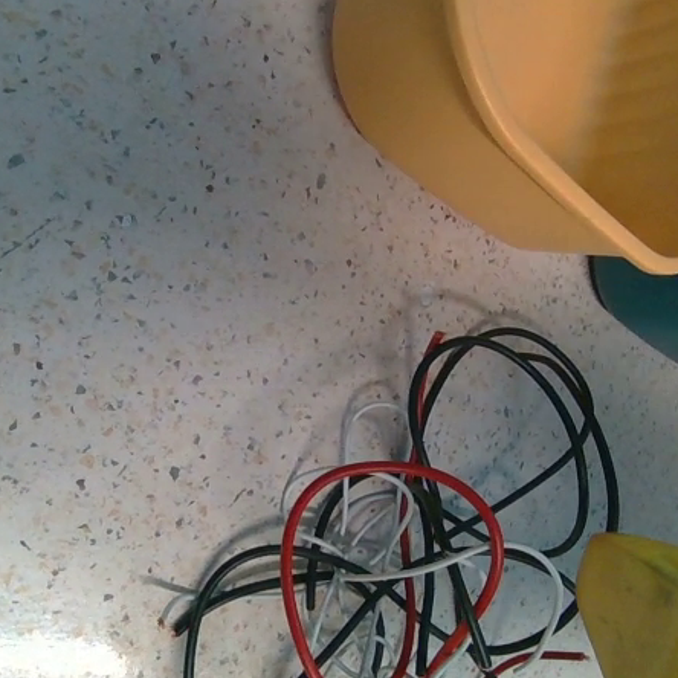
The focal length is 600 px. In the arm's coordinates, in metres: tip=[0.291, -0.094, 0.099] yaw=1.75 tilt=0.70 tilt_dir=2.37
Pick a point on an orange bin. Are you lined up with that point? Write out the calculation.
Orange bin: pixel (577, 116)
Spot straight below the gripper: (104, 444)
Gap right in the image ≈ 0.210 m
Gap up in the image ≈ 0.121 m
Image right, in the arm's axes = (cos(yaw), sin(yaw)) = (cos(1.75), sin(1.75)) = (-0.178, 0.984)
Image up, in the arm's axes = (-sin(yaw), cos(yaw)) = (-0.984, -0.178)
Move = gap right · image right + gap up · image up = 0.210 · (-0.178, 0.984) + 0.121 · (-0.984, -0.178) = (-0.156, 0.185) m
Target = tip + move = (0.291, -0.094) + (-0.156, 0.185) = (0.135, 0.091) m
Length of the move = √((-0.156)² + 0.185²) = 0.242 m
Lined up (within 0.02 m)? 0.242 ≥ 0.02, so no
